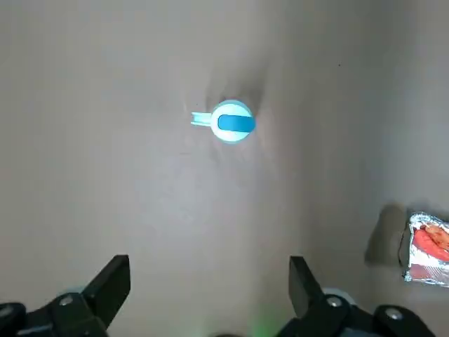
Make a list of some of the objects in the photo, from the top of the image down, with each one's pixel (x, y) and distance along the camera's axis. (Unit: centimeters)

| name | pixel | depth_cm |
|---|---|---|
| light blue plastic cup | [231, 121] | 38.9 |
| silver foil snack packet | [426, 236] | 60.2 |

